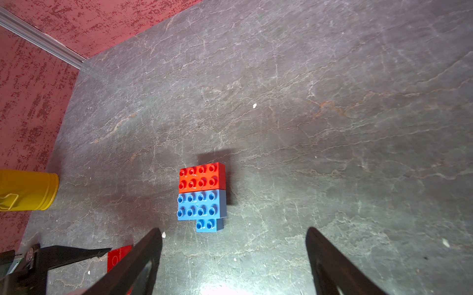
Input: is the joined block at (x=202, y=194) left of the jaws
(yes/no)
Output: yes
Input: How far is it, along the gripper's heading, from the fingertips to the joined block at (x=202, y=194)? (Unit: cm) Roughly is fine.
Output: 10 cm
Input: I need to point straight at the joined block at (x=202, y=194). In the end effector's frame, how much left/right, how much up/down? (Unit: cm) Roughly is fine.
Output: left: 4 cm, down: 6 cm
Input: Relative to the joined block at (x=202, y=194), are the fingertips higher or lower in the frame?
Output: lower
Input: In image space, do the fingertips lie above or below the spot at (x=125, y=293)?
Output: above
